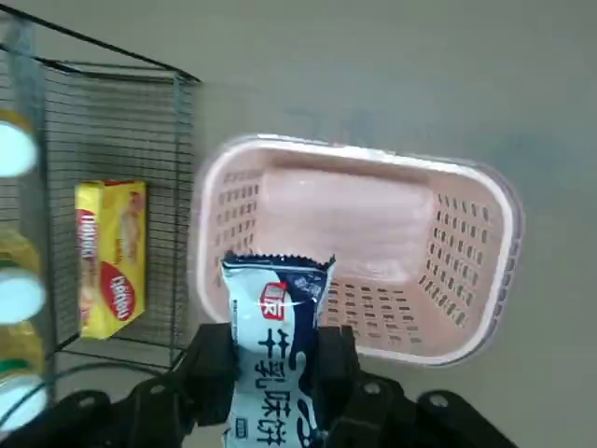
Give me the longest visible dimension of the packet near [110, 207].
Somewhere around 20.1 centimeters.
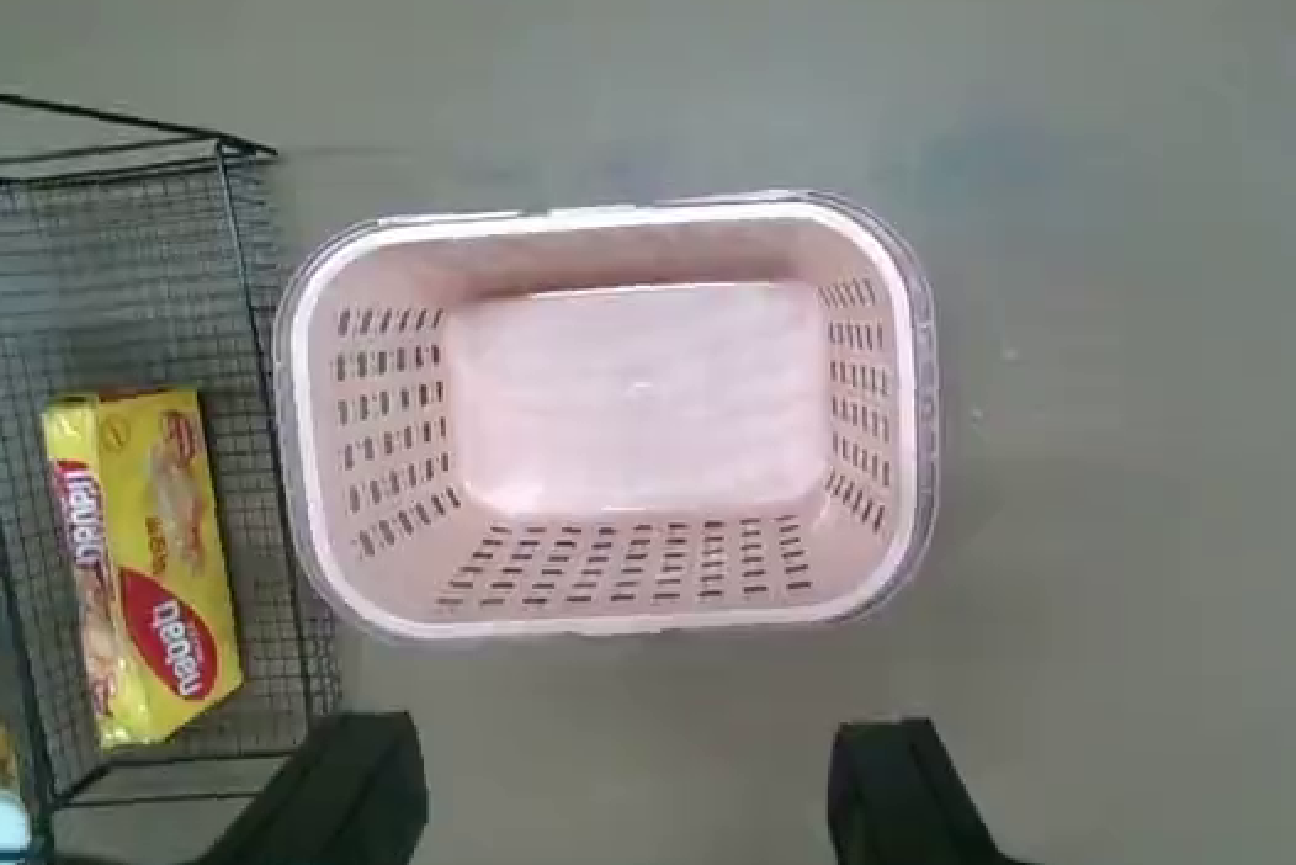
Give me the longest visible dimension of the pink basket.
Somewhere around 29.7 centimeters.
